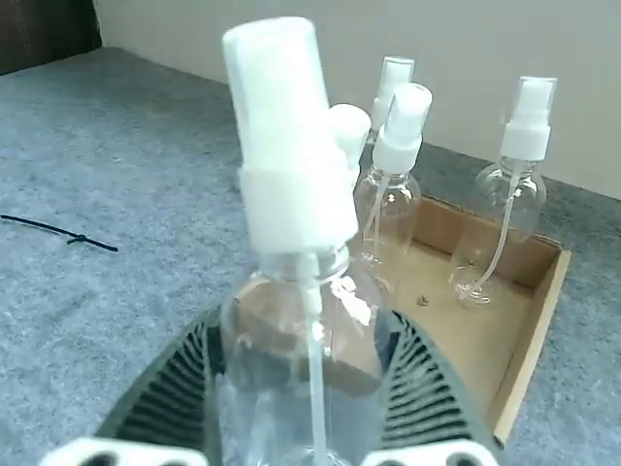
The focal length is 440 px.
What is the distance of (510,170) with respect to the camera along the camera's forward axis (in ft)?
0.792

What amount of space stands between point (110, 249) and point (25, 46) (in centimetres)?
45.4

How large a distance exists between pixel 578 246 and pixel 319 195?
33.5cm

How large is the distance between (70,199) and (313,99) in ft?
1.155

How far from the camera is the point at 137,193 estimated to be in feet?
1.243

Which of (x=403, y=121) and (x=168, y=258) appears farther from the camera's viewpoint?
(x=168, y=258)

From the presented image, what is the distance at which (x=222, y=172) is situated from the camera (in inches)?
16.25

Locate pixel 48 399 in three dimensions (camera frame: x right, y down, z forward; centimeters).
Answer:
(-14.4, 8.7, 23.0)

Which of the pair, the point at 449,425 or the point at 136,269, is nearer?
the point at 449,425

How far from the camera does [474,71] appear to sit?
420 millimetres

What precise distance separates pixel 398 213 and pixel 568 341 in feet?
0.466

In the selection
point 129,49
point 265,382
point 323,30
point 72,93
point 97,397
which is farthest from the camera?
point 129,49

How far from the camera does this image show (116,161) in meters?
0.419

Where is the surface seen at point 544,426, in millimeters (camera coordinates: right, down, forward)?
(117, 102, 231)

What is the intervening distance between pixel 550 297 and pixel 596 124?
8.85 inches

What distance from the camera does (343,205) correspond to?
9.2 centimetres

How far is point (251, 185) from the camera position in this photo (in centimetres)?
8.9

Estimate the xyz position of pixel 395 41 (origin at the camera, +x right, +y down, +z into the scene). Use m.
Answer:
(0.074, -0.195, 0.445)

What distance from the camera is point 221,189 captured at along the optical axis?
39.0cm

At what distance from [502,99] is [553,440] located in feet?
1.016

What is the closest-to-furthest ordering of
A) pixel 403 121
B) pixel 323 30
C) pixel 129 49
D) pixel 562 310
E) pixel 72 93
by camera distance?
pixel 403 121, pixel 562 310, pixel 323 30, pixel 72 93, pixel 129 49

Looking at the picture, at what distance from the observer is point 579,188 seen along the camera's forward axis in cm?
42.1

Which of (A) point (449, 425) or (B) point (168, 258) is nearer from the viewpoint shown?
(A) point (449, 425)
